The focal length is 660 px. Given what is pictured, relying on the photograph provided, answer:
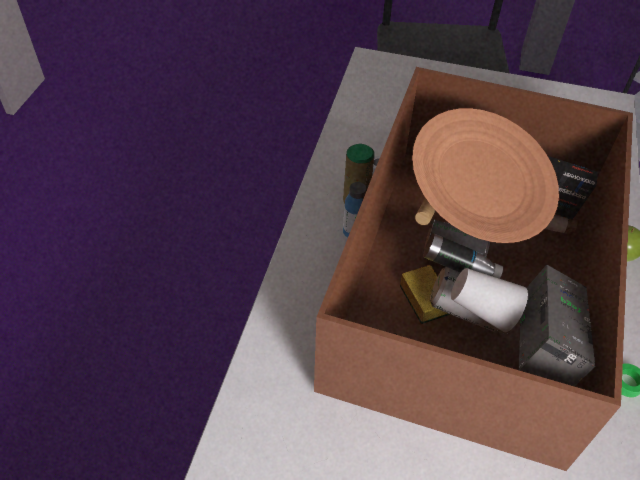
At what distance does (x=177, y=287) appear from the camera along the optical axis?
7.148ft

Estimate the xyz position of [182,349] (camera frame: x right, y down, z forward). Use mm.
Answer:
(-422, 336, 2031)

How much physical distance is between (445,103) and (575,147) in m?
0.26

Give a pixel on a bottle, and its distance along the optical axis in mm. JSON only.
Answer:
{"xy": [459, 257], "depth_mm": 1054}

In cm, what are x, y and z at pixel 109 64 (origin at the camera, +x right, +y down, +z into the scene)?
(-93.6, -78.0, 294.0)

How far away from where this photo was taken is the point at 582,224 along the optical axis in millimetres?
1307

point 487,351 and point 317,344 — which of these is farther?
point 487,351

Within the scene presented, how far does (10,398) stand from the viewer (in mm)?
1915

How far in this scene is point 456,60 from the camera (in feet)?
7.36

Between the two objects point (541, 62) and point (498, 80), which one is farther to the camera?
point (541, 62)

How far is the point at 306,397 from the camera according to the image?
3.477 ft

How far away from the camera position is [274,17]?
10.532 feet

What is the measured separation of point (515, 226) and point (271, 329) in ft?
1.47

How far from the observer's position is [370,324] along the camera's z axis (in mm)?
1147

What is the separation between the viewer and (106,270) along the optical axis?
2216 millimetres

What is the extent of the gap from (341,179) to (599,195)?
1.641 ft

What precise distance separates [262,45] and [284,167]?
813mm

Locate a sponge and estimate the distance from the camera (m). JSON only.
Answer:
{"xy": [420, 293], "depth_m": 1.144}

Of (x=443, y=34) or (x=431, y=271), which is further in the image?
(x=443, y=34)
